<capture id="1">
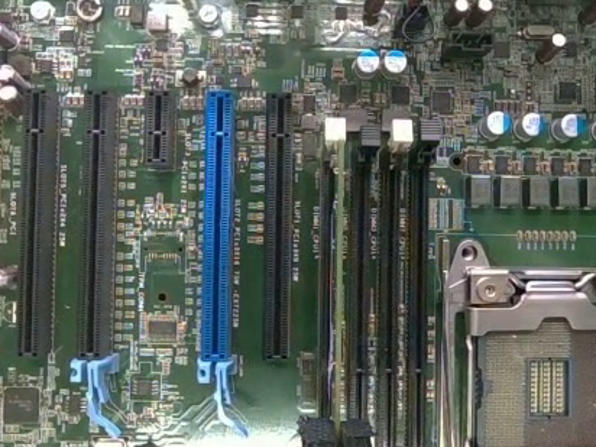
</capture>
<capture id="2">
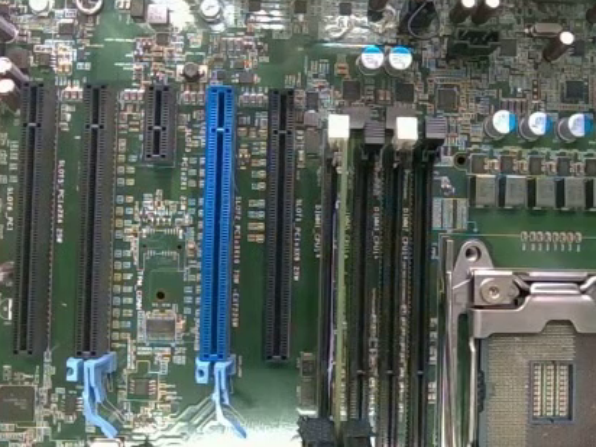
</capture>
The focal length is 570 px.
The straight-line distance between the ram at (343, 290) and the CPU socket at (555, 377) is 0.081 m.
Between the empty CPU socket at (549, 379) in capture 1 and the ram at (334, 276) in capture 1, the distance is 0.083 m.
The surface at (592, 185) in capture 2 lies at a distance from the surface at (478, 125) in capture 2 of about 0.045 m.
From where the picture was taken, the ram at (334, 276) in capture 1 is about 0.197 m away.
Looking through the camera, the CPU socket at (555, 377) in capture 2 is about 0.194 m away.
